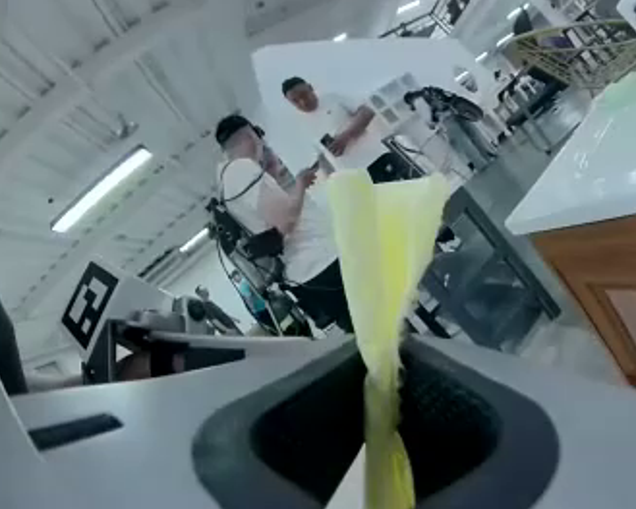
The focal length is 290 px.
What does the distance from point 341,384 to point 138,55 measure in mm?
2438

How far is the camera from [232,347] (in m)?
0.183

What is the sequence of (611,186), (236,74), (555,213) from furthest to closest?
(236,74) → (555,213) → (611,186)

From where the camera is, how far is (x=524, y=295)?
108.6 cm

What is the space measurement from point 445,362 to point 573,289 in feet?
1.421

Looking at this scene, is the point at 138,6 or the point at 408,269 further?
the point at 138,6

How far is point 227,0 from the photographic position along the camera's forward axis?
1.709 meters

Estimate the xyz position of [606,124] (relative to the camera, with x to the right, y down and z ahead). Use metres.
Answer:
(0.439, -0.183, 0.283)

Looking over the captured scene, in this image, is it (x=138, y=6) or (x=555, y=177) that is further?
(x=138, y=6)

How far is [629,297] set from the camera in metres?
0.254

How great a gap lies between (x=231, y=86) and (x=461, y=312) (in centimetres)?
307.1

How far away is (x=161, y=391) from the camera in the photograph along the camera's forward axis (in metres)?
0.066

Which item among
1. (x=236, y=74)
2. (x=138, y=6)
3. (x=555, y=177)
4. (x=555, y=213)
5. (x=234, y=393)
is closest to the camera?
(x=234, y=393)

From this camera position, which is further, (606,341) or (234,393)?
(606,341)

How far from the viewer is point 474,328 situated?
1.053 metres

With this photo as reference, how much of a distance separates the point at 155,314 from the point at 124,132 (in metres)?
2.554

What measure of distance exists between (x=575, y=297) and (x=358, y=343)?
449 millimetres

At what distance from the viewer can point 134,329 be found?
7.44 inches

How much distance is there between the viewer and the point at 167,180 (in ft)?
11.738

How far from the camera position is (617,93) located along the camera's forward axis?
11.59 inches

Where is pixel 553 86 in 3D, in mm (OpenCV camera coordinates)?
(1453, -1015, 1241)

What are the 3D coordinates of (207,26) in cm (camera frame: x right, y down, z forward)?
(-97.9, -173.3, 190.0)

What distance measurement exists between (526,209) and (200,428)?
17.04 inches
